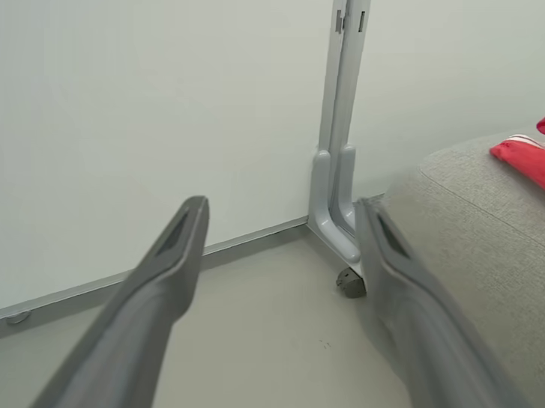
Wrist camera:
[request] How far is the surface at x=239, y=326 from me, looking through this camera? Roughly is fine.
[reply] About 0.66 m from the camera.
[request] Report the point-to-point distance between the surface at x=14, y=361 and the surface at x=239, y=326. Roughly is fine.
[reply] Best guess: 0.36 m.
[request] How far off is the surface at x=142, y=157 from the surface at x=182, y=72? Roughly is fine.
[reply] Estimated: 0.14 m.
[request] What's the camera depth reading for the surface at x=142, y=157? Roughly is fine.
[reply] 0.57 m.
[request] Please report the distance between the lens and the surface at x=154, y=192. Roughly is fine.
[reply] 0.61 m or so.
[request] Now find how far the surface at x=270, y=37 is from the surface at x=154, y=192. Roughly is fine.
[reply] They're about 0.31 m apart.
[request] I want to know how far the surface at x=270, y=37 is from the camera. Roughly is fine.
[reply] The camera is 0.57 m from the surface at x=270, y=37.
